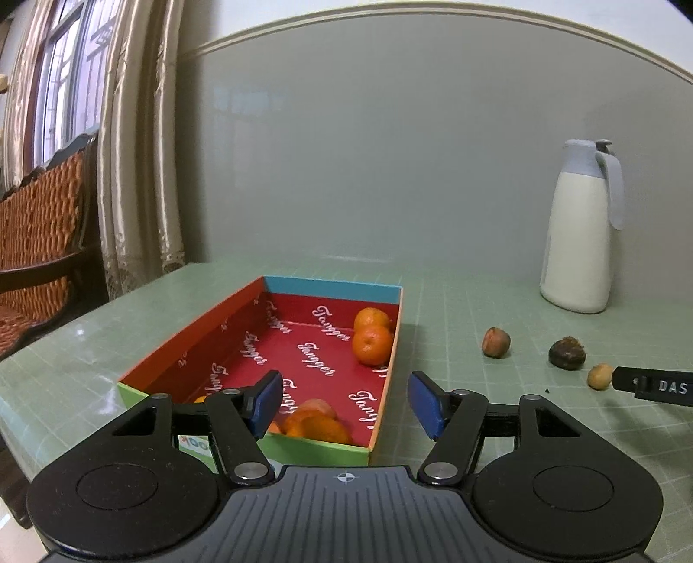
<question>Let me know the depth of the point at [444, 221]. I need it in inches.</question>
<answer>~21.7 inches.</answer>
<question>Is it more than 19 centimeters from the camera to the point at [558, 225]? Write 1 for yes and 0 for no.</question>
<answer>1</answer>
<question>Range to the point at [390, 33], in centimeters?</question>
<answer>~45.6 centimeters.</answer>
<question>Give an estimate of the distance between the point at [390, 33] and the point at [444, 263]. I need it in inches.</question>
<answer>~18.3 inches.</answer>
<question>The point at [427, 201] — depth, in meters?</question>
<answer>~0.549 meters.</answer>
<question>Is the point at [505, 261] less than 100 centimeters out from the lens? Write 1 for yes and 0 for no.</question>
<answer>1</answer>
